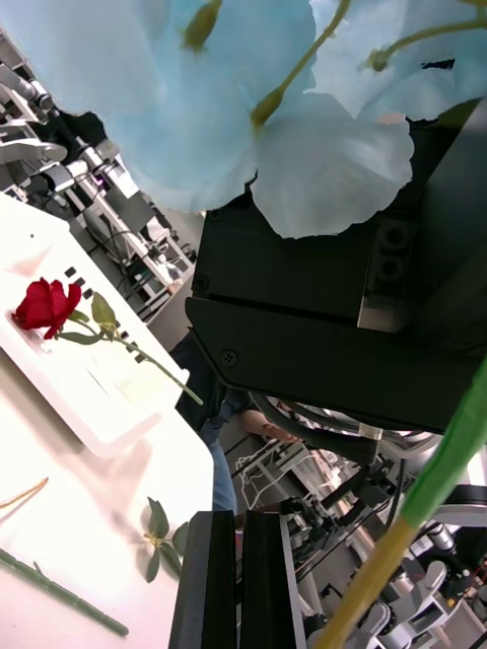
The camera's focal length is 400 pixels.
Find the true width of the boxed red rose @ (46, 303). Reply in plain English. The boxed red rose @ (46, 303): about 63 millimeters.
